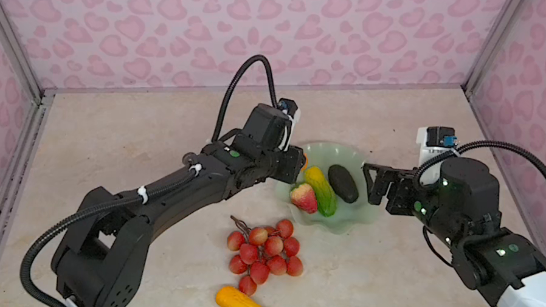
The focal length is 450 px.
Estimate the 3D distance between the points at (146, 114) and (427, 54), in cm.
75.5
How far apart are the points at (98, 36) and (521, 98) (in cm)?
103.4
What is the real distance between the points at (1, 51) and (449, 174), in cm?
102.5
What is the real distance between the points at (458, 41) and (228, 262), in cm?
80.2
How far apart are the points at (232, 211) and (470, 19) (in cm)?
74.2
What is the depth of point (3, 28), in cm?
108.5
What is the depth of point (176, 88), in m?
1.26
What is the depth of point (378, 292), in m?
0.89
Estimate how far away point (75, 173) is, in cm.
106.9
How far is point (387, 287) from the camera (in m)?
0.90
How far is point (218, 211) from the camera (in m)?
1.00
